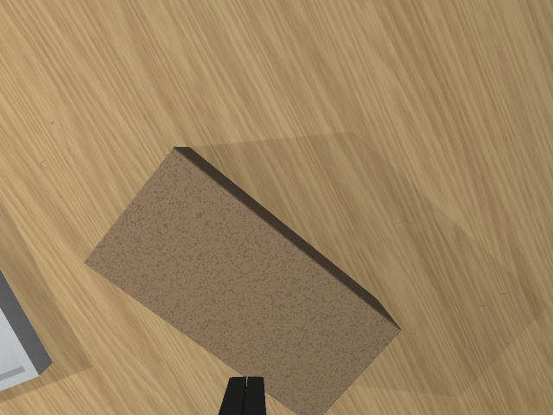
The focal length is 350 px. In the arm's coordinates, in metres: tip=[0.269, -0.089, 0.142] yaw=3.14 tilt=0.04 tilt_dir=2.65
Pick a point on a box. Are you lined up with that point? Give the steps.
Box: at (243, 284)
Spot straight below the gripper: (251, 304)
Error right in the image ≈ -0.005 m
Error up in the image ≈ 0.013 m
Image right, in the arm's axes = (cos(yaw), sin(yaw)) = (cos(3.14), sin(3.14)) = (-1.000, 0.002)
Image up, in the arm's axes = (-sin(yaw), cos(yaw)) = (-0.002, -1.000)
Move = error right × image right + error up × image up = -0.005 × (-1.000, 0.002) + 0.013 × (-0.002, -1.000) = (0.005, -0.013) m
Target = tip + move = (0.269, -0.089) + (0.005, -0.013) = (0.274, -0.102) m
Length of the move = √(0.005² + (-0.013)²) = 0.014 m
Lined up (within 0.02 m)? 0.014 < 0.02, so yes
